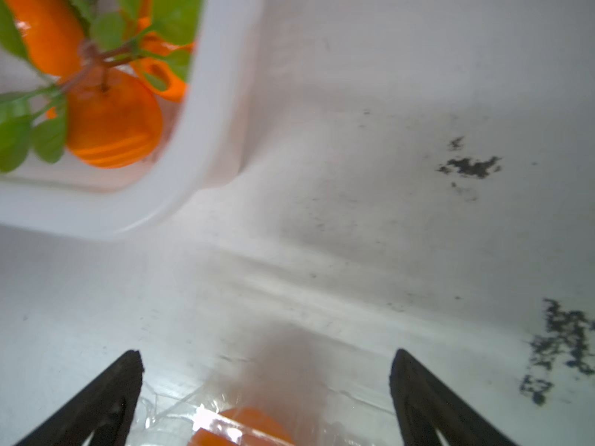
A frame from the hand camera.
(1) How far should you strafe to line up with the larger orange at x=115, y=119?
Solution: left 8.7 cm
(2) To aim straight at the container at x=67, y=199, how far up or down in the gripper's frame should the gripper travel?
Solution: up 5.8 cm
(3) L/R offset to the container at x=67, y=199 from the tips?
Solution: left 6.3 cm
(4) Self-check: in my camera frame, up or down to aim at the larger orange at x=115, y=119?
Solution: up
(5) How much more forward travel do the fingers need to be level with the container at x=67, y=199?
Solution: 1.0 cm
